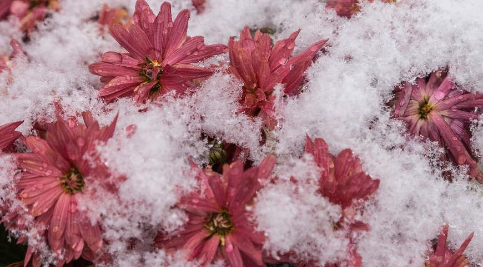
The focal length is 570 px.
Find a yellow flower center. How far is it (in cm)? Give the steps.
Position in the image: (220, 225)
Edges: (217, 212), (224, 245)
Apparent span = sqrt((224 - 217)^2 + (245 - 212)^2) = 34 px
Physical span: about 1.2 cm
Distance = focal length * physical span / apparent span = 570 * 1.2 / 34 = 20.1 cm
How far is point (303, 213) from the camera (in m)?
0.203
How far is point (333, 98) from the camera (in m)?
0.231
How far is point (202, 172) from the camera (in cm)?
20.5
